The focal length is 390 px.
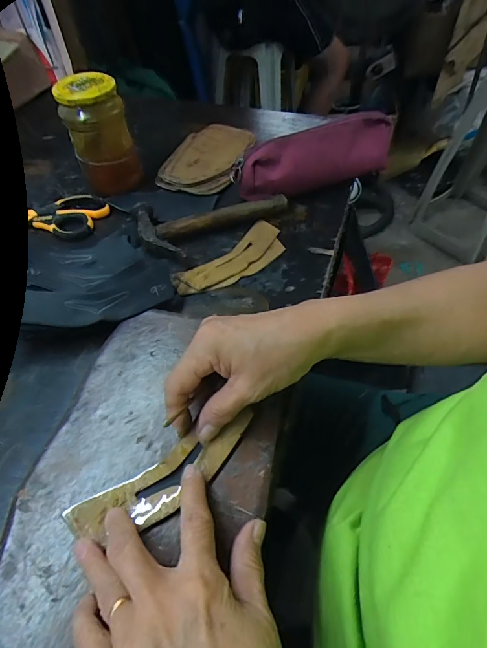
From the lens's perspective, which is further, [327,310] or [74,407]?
[74,407]

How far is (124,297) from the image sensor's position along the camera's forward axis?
0.381m

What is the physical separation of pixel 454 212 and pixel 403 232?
214mm

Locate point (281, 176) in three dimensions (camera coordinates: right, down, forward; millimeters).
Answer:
(48, -186, 485)

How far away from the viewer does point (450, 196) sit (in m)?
1.623

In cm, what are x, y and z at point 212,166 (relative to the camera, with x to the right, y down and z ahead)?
(-4.5, -23.3, 56.9)

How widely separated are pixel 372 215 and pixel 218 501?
1.587 m

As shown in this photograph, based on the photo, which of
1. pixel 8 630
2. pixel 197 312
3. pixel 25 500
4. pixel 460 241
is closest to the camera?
pixel 8 630

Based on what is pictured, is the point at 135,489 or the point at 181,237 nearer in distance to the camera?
the point at 135,489

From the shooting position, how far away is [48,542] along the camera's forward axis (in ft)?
0.847

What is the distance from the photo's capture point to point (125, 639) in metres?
0.182

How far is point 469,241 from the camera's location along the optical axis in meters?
1.430

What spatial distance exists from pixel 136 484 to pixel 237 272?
243 millimetres

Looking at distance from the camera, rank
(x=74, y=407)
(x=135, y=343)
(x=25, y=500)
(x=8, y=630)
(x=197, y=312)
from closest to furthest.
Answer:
(x=8, y=630) < (x=25, y=500) < (x=74, y=407) < (x=135, y=343) < (x=197, y=312)

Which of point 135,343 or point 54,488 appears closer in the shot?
point 54,488

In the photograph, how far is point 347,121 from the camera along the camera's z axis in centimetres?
49.3

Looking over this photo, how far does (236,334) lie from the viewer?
0.854 feet

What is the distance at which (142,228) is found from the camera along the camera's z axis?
0.453m

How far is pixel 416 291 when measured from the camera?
31.1 centimetres

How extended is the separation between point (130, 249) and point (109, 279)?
0.056 m

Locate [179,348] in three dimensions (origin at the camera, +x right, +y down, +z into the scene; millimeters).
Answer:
(-59, 23, 356)

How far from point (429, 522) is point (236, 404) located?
0.132 m

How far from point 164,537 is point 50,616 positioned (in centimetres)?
7.6
